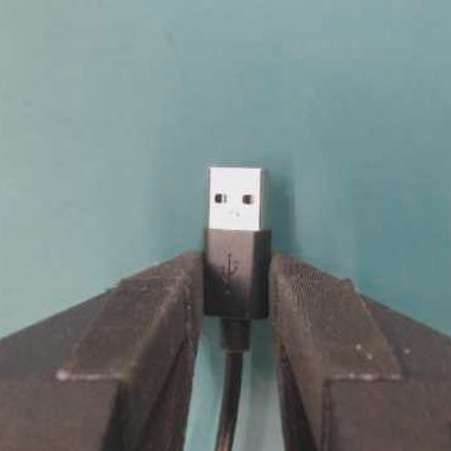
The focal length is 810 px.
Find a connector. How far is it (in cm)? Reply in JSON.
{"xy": [235, 236], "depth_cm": 16.1}
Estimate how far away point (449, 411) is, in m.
0.076
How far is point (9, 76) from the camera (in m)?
0.158
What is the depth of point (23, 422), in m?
0.073
